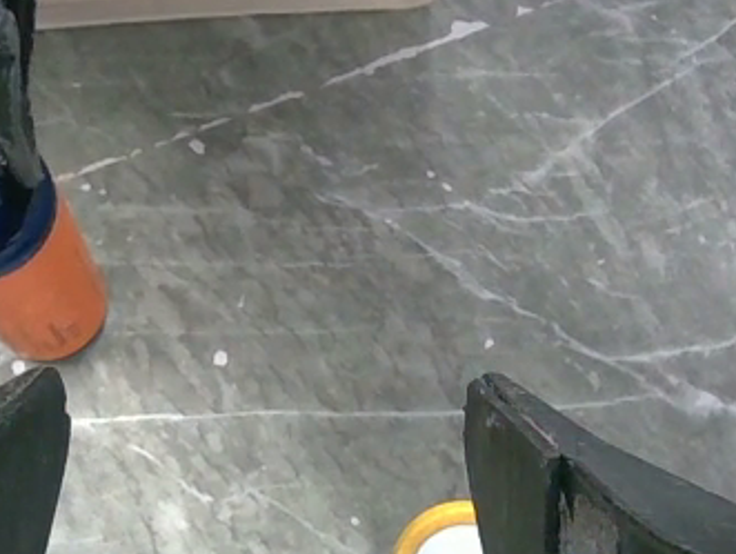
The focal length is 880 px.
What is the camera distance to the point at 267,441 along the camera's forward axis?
406mm

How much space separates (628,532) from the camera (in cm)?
8.5

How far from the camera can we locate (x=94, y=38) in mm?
459

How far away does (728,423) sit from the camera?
1.447 feet

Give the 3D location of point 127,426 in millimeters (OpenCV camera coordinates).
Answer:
(-112, 69, 399)

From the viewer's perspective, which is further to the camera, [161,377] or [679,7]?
[679,7]

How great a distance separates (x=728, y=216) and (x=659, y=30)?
115 millimetres

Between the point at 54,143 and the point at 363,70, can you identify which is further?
the point at 363,70

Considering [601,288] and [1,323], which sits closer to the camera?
[1,323]

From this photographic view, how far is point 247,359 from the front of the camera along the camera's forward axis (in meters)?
0.417

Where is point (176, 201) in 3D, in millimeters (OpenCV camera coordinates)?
(-97, -38, 436)

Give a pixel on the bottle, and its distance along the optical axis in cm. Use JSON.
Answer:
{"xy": [27, 268], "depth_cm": 29.4}

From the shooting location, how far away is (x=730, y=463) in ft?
1.426

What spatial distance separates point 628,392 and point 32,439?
362 millimetres

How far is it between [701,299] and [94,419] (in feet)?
1.011

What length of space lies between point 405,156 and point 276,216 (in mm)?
76

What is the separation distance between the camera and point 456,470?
1.360 feet

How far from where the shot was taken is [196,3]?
470 mm
